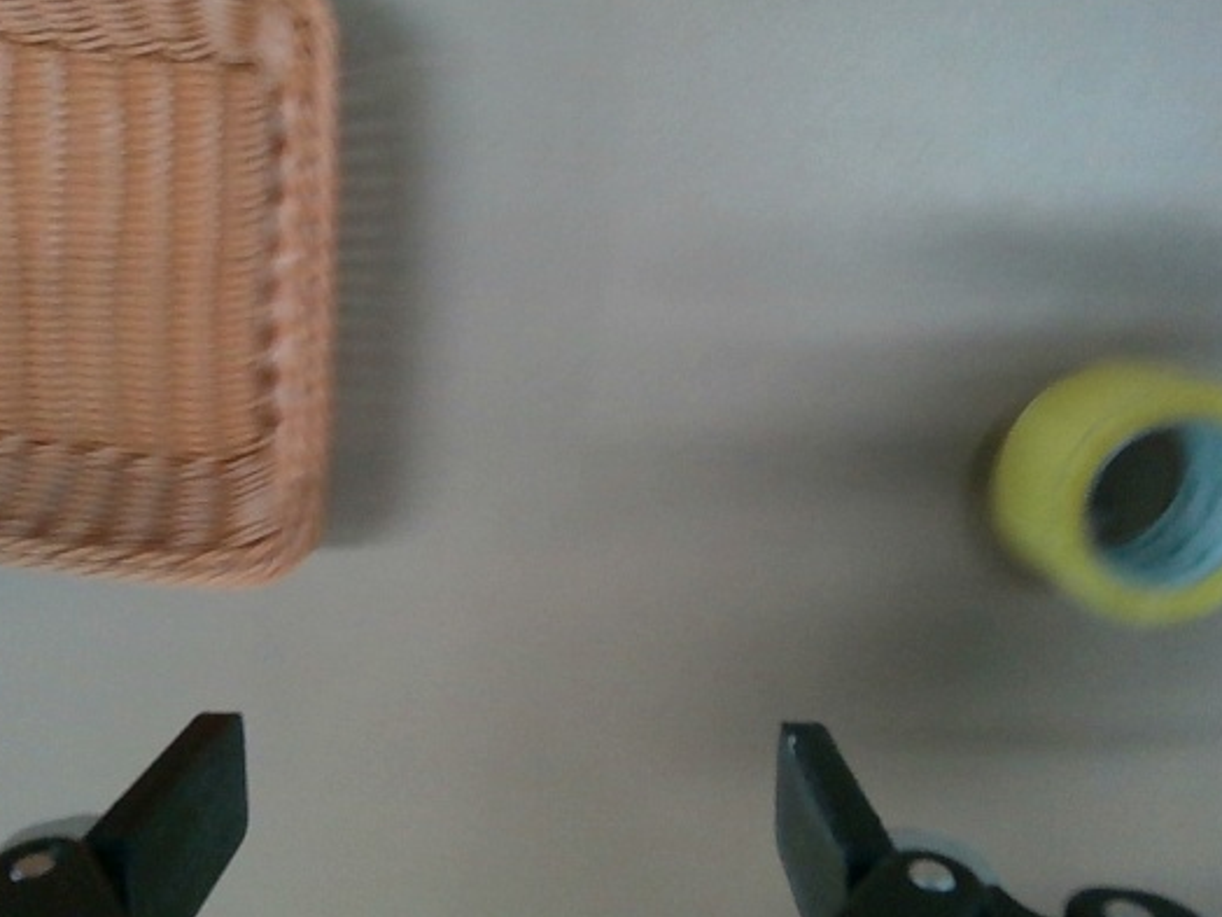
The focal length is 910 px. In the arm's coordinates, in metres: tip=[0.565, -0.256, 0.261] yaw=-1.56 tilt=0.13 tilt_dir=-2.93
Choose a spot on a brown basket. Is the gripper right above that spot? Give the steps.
Brown basket: pixel (78, 108)
Going straight down, the gripper lands at: (532, 439)
Offset right in the picture ≈ -0.188 m
Offset up in the picture ≈ 0.150 m
Picture right, in the arm's axes = (cos(yaw), sin(yaw)) = (cos(-1.56), sin(-1.56)) = (0.011, -1.000)
Picture up, in the arm's axes = (-sin(yaw), cos(yaw)) = (1.000, 0.011)
Move = offset right × picture right + offset up × picture up = -0.188 × (0.011, -1.000) + 0.150 × (1.000, 0.011) = (0.148, 0.190) m
Target = tip + move = (0.565, -0.256) + (0.148, 0.190) = (0.713, -0.066) m
Length of the move = √(0.148² + 0.190²) = 0.241 m
Lined up (within 0.02 m)? 0.241 ≥ 0.02, so no
